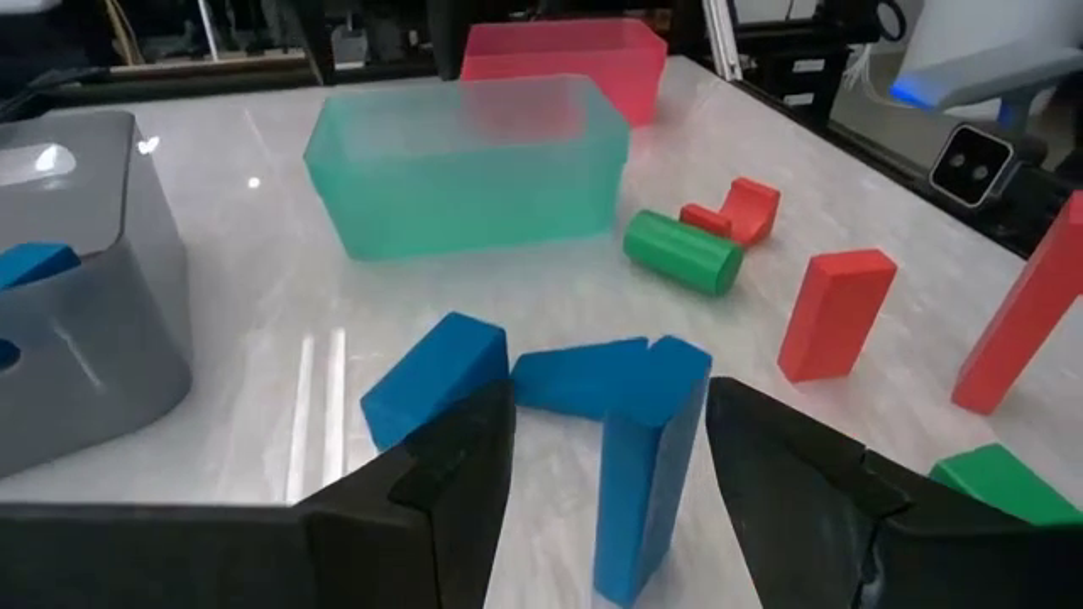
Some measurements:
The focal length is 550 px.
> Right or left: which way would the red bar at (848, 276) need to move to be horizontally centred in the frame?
left
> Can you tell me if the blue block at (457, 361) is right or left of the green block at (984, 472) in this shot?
left
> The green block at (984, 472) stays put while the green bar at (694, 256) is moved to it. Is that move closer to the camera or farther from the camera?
closer
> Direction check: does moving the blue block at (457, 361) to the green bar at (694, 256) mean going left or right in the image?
right
